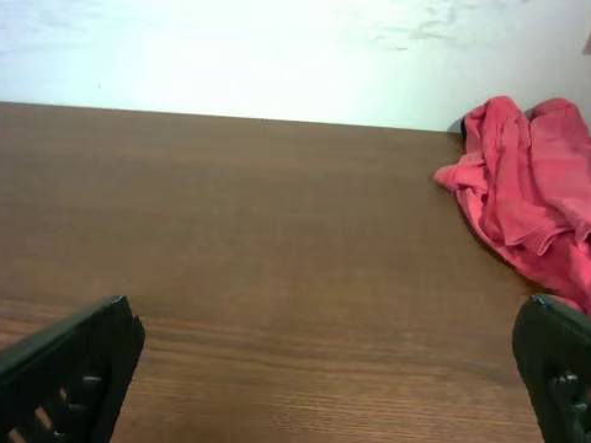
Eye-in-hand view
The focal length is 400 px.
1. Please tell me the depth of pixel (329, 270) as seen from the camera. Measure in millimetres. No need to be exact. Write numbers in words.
Three hundred sixty-one millimetres
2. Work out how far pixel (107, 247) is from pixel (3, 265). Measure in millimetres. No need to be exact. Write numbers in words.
Eighty-three millimetres
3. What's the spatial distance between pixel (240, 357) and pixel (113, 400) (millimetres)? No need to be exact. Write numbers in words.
Two hundred three millimetres
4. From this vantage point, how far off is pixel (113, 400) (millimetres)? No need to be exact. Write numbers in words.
Ninety-two millimetres
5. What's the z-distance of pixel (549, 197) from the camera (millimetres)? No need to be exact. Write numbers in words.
Three hundred thirty-nine millimetres
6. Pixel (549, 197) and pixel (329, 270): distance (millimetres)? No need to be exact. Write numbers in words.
Two hundred eight millimetres
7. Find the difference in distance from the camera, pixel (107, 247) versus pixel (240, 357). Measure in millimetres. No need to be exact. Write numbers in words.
Ninety-eight millimetres
